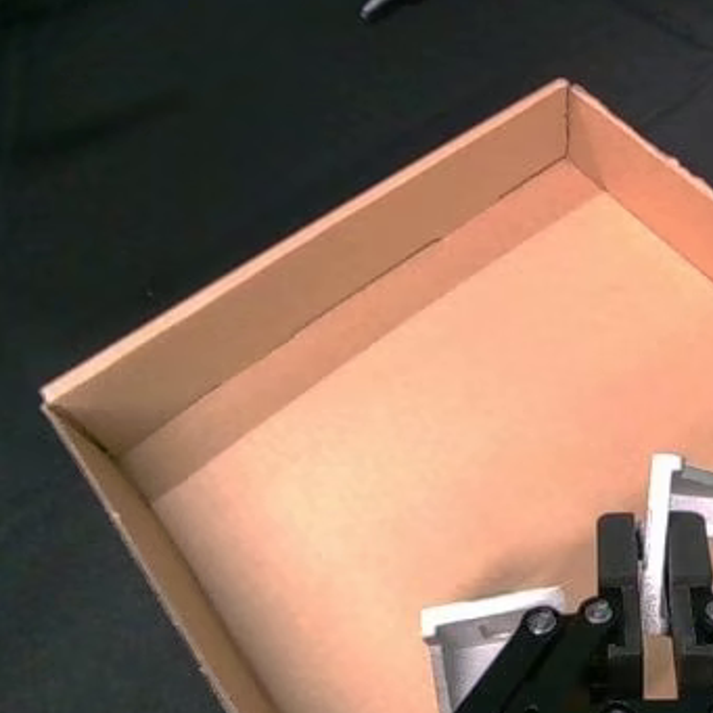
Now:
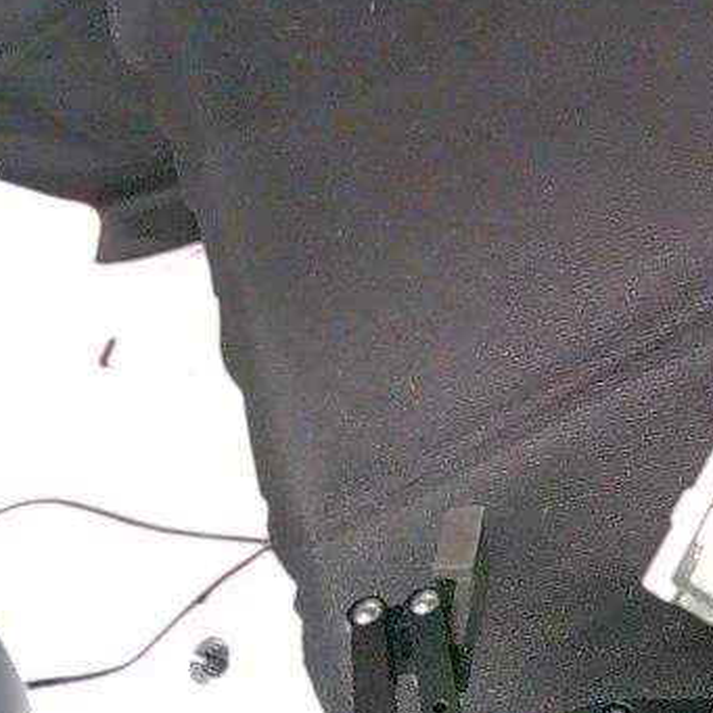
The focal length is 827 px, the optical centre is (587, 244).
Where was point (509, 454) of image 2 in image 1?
out of view
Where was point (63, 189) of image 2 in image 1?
out of view
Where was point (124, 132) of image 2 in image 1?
out of view
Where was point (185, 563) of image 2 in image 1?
out of view
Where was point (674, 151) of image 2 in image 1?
out of view
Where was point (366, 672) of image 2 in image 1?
on the gripper
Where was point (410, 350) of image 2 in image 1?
out of view
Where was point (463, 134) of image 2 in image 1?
out of view
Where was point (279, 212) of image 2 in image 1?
out of view
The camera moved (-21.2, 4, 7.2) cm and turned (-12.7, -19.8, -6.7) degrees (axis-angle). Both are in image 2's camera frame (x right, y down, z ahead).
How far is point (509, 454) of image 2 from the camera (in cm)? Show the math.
Same point in image 1: out of view, so can't triangulate
Estimated depth ≈ 22.0 cm
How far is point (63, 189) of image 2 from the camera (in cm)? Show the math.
Same point in image 1: out of view, so can't triangulate
Estimated depth ≈ 106.5 cm
